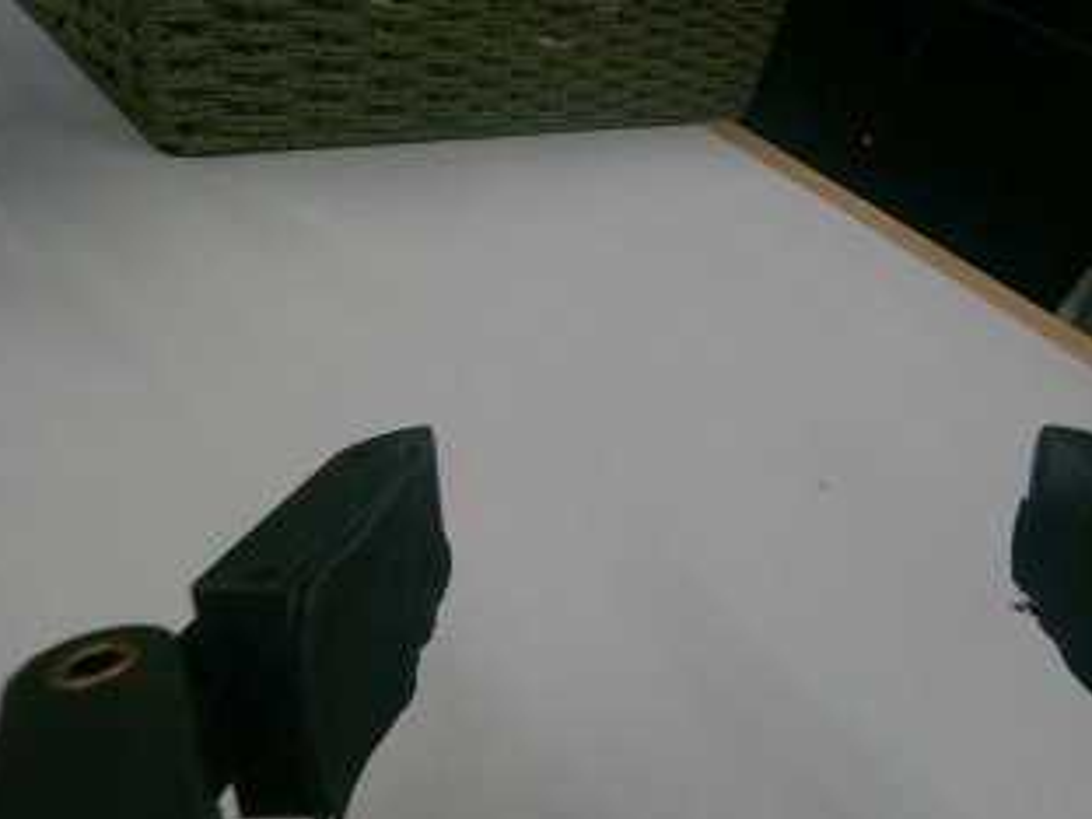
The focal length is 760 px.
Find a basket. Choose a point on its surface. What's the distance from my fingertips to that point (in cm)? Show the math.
Where the fingertips would meet: pixel (723, 478), depth: about 11.2 cm
Basket: pixel (229, 75), depth: about 28.6 cm
Ahead = object depth - fingertip depth = 28.6 - 11.2 = 17.4 cm
Right of the fingertips: about -17.3 cm
Down from the fingertips: about -14.0 cm
Total distance = sqrt(ahead^2 + right^2 + down^2) = sqrt(17.4^2 + (-17.3)^2 + (-14.0)^2) = 28.2 cm
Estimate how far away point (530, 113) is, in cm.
39.5
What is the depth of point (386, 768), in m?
0.148
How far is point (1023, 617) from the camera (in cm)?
23.6
